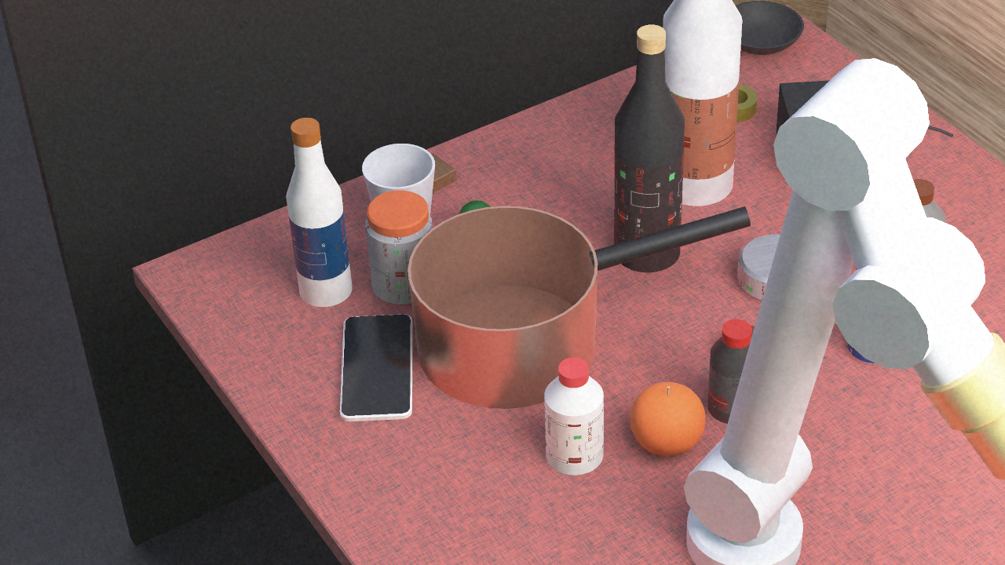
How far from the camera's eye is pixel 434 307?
2151 mm

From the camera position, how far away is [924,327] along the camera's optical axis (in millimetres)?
1481

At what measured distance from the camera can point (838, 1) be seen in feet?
8.65

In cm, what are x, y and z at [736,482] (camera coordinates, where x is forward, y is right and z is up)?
(177.5, 21.3, -18.3)

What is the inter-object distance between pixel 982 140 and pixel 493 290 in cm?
71.8

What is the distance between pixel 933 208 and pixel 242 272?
2.549 feet

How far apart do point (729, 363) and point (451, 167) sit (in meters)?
0.51

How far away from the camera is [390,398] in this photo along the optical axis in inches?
80.87

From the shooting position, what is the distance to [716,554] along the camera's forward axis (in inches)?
72.61

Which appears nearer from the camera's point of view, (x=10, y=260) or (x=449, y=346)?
(x=449, y=346)

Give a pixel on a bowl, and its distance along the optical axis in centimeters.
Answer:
(769, 27), 254.9 centimeters

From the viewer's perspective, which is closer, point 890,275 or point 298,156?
point 890,275

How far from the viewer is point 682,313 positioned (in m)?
2.15

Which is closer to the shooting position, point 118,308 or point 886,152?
point 886,152

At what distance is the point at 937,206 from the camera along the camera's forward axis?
210.3cm

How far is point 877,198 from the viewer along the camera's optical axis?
1.49m

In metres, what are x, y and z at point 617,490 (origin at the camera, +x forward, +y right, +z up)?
(1.957, 0.116, -0.209)

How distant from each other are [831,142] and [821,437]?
1.983 feet
